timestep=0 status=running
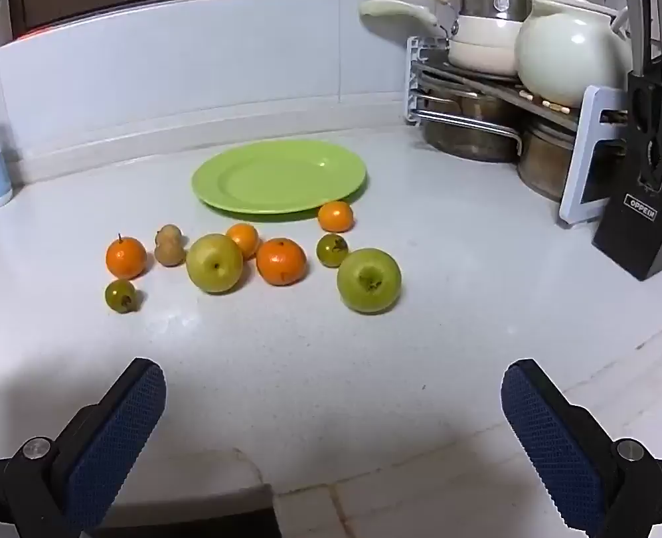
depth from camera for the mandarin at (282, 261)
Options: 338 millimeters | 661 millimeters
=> 338 millimeters
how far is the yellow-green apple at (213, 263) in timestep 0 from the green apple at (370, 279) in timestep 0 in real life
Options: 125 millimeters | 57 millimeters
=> 125 millimeters
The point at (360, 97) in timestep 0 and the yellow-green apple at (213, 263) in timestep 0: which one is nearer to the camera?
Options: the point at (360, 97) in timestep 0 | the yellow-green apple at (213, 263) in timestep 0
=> the yellow-green apple at (213, 263) in timestep 0
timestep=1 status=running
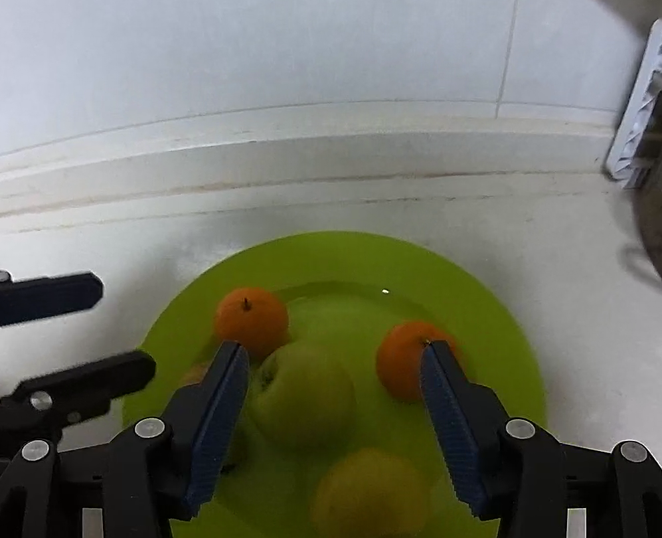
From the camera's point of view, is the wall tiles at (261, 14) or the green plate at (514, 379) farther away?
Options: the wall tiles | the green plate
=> the wall tiles
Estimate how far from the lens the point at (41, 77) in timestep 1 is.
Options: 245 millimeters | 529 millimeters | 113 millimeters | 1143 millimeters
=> 245 millimeters
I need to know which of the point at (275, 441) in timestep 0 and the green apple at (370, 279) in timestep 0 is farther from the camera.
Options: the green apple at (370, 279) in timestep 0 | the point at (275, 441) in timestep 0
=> the green apple at (370, 279) in timestep 0
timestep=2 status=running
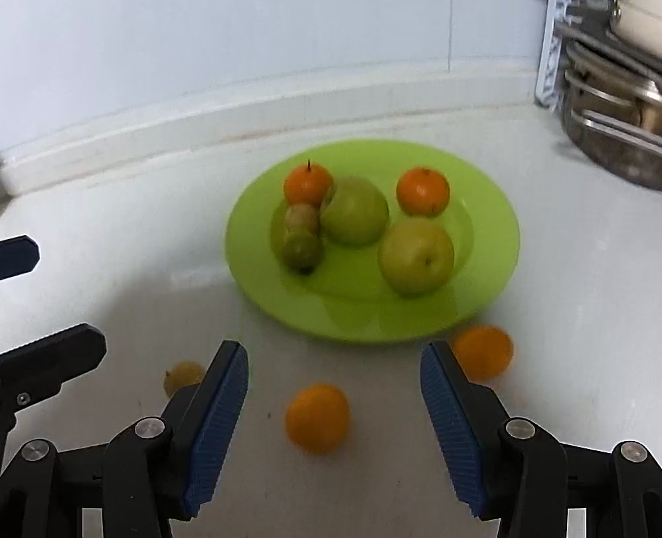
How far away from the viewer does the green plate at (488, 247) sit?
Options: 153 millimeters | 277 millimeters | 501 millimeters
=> 277 millimeters
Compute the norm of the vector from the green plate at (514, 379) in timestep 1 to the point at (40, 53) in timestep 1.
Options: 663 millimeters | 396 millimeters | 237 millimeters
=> 396 millimeters
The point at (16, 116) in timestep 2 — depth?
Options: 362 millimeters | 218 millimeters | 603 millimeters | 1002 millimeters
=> 362 millimeters
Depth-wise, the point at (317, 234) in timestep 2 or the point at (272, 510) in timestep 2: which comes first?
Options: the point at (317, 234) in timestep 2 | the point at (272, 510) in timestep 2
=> the point at (272, 510) in timestep 2
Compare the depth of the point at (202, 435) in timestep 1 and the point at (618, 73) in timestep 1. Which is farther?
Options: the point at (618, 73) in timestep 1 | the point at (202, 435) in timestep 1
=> the point at (618, 73) in timestep 1
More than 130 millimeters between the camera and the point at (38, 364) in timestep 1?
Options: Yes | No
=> Yes
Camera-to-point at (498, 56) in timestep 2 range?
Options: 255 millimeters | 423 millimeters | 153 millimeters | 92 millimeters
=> 423 millimeters
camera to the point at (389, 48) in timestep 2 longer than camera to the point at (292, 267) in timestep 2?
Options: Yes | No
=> Yes
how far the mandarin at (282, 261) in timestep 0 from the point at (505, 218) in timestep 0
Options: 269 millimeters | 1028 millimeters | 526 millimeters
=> 269 millimeters
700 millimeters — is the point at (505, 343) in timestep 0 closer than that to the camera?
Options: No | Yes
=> Yes
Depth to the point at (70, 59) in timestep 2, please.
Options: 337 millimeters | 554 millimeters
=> 337 millimeters
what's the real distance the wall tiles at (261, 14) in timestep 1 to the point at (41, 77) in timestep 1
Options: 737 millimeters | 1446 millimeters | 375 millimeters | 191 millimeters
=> 191 millimeters
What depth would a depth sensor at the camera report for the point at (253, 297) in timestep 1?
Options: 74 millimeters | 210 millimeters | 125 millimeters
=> 210 millimeters
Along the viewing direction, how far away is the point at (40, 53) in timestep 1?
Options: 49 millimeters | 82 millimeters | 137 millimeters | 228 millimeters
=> 228 millimeters
